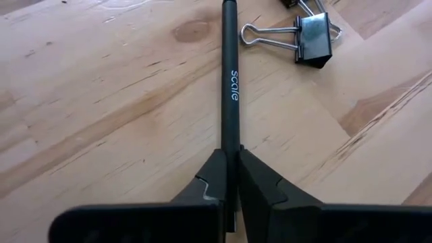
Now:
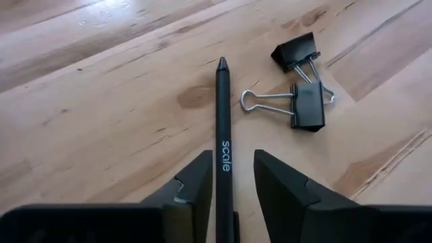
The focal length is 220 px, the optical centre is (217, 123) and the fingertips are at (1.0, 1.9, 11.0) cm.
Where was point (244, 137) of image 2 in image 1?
[245, 71]
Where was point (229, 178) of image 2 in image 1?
[237, 109]
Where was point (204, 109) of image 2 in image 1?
[201, 43]
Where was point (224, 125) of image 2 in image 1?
[231, 54]
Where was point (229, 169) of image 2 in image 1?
[238, 99]
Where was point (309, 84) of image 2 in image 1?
[314, 16]
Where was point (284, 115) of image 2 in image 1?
[287, 49]
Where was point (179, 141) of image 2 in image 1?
[175, 75]
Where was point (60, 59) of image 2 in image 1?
out of view
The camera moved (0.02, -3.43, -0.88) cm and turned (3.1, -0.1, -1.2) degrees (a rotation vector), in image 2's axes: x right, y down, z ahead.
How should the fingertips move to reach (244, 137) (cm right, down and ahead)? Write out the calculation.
Match in image 1: (245, 71)
Lens distortion: small
Corrected for the turn = (245, 71) rotated by (-3.1, 0.1, 1.2) degrees = (246, 84)
Disparity in y = 84 − 137 = -53 px
Pixels from centre = 84 − 123 = -39 px
Depth = (focal length × move down − pixels from centre × move ahead) ÷ disparity = (220 × (-3.43) − (-39) × (-0.88)) ÷ (-53) = (-754.6 − 34.32) ÷ (-53) = -788.92 ÷ (-53) = 14.9 cm
Right of the camera = (x − centre x) × depth ÷ focal length = (244 − 217) × 14.9 ÷ 220 = 1.8 cm
Down from the camera = (y − centre y) × depth ÷ focal length = (137 − 123) × 14.9 ÷ 220 = 0.9 cm
Offset = (right, down, depth) − fingertips = (1.8, 0.9, 14.9) − (1.0, 1.9, 11.0) = (0.8, -1.0, 3.9) cm
Between the fingers? no
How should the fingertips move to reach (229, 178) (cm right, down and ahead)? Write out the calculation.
Match in image 1: (237, 109)
Lens distortion: small
Corrected for the turn = (237, 109) rotated by (-3.1, 0.1, 1.2) degrees = (238, 121)
Disparity in y = 121 − 178 = -57 px
Pixels from centre = 121 − 123 = -2 px
Depth = (focal length × move down − pixels from centre × move ahead) ÷ disparity = (220 × (-3.43) − (-2) × (-0.88)) ÷ (-57) = (-754.6 − 1.76) ÷ (-57) = -756.36 ÷ (-57) = 13.3 cm
Right of the camera = (x − centre x) × depth ÷ focal length = (229 − 217) × 13.3 ÷ 220 = 0.7 cm
Down from the camera = (y − centre y) × depth ÷ focal length = (178 − 123) × 13.3 ÷ 220 = 3.3 cm
Offset = (right, down, depth) − fingertips = (0.7, 3.3, 13.3) − (1.0, 1.9, 11.0) = (-0.3, 1.4, 2.3) cm
Between the fingers? no
